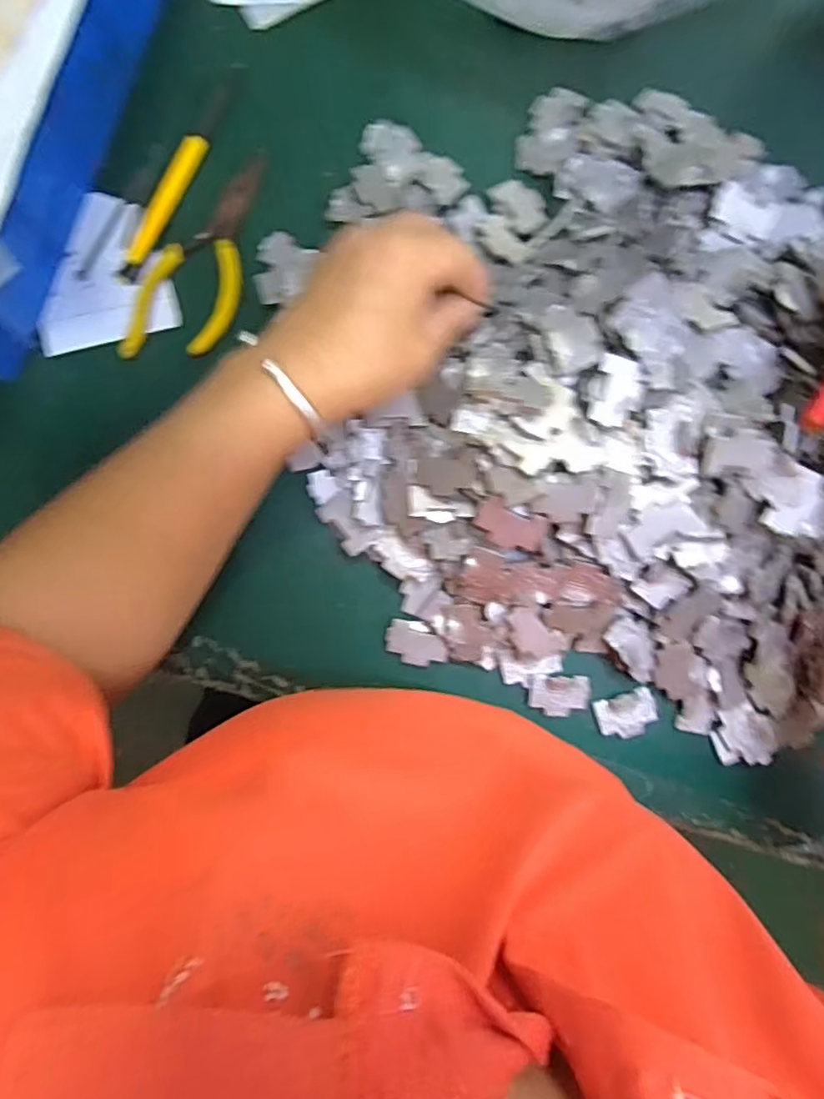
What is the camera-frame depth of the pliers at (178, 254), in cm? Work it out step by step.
Opposite edges: (259, 156), (191, 357)
Physical size across the view ≈ 12.2 cm
Apparent size = √((259 − 191)² + (357 − 156)²) = 212 px
Focal length ≈ 620 px
Depth = focal length × physical size / apparent size = 620 × 12.2 / 212 = 35.7 cm
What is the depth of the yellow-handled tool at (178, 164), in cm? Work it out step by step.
Opposite edges: (239, 68), (121, 277)
Physical size across the view ≈ 13.7 cm
Apparent size = √((239 − 121)² + (277 − 68)²) = 240 px
Depth = focal length × physical size / apparent size = 620 × 13.7 / 240 = 35.4 cm
